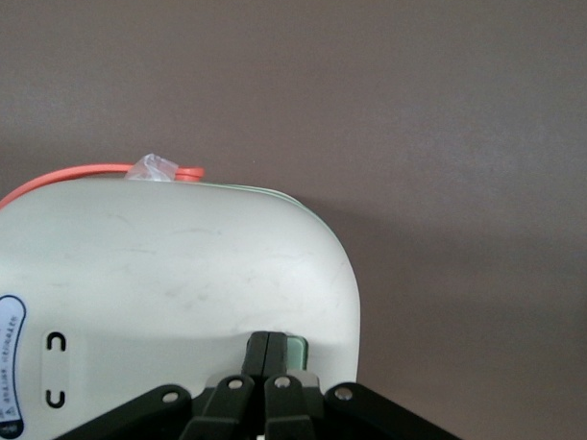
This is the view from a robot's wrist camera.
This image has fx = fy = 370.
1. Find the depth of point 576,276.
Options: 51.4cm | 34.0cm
34.0cm
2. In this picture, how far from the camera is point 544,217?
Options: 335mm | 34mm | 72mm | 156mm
335mm
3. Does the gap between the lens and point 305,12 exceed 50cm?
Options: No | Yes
No
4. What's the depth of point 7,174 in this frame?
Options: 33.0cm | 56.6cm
33.0cm
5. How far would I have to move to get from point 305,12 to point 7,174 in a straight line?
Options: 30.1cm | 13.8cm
30.1cm
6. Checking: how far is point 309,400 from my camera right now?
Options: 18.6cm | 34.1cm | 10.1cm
10.1cm
